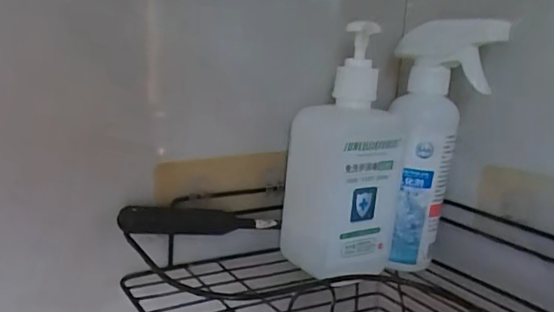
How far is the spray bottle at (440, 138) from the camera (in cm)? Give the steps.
Edges: (468, 18), (387, 267)
True span ≈ 21.5 cm
Span in the image = √((468 − 387)² + (267 − 18)²) = 262 px
Focal length ≈ 490 px
Depth = focal length × true span ÷ span in the image = 490 × 21.5 ÷ 262 = 40.2 cm
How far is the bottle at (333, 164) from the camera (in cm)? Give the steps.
Edges: (359, 21), (332, 277)
True span ≈ 20.2 cm
Span in the image = √((359 − 332)² + (277 − 21)²) = 257 px
Depth = focal length × true span ÷ span in the image = 490 × 20.2 ÷ 257 = 38.5 cm
